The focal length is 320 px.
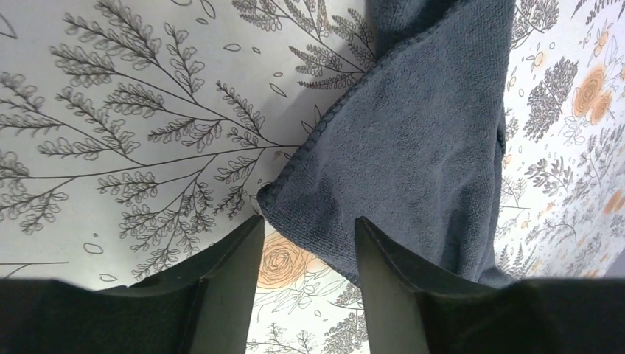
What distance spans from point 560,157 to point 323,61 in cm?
27.8

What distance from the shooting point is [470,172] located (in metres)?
0.19

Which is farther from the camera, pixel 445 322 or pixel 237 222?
pixel 237 222

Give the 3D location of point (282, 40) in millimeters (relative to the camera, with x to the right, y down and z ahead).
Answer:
(-12, -54, 122)

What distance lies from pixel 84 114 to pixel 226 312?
0.253 ft

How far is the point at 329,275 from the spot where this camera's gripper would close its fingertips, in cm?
6.1

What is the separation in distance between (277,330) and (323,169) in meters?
0.11

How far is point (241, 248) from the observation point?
0.332 ft

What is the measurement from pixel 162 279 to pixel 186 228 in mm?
63

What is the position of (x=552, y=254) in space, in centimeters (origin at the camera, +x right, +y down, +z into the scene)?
(30.6, 9.6, 40.2)

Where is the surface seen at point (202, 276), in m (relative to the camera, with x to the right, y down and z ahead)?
(-0.027, 0.024, 0.077)

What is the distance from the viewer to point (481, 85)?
157mm

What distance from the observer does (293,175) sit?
0.14m

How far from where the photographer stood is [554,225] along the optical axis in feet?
1.18

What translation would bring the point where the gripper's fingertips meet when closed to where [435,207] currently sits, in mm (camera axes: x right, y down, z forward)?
(77, -3, 43)

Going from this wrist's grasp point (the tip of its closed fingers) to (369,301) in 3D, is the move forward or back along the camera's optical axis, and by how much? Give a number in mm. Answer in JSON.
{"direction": "back", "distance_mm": 42}

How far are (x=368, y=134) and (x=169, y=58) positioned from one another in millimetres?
89

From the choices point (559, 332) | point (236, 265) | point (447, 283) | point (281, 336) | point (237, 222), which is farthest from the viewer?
point (281, 336)

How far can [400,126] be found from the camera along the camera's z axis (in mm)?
155

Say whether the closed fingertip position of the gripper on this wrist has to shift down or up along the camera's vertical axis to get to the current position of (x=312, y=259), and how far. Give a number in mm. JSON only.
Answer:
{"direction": "down", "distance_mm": 26}

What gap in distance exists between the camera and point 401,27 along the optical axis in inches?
5.33

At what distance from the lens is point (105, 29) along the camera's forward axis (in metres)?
0.09

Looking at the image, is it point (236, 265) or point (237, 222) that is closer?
point (236, 265)

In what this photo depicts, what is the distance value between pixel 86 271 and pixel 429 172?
0.17 m

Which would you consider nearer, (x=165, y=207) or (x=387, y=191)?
(x=165, y=207)

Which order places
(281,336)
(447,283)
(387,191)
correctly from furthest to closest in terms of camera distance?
(281,336)
(387,191)
(447,283)

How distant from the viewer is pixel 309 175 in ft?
0.46
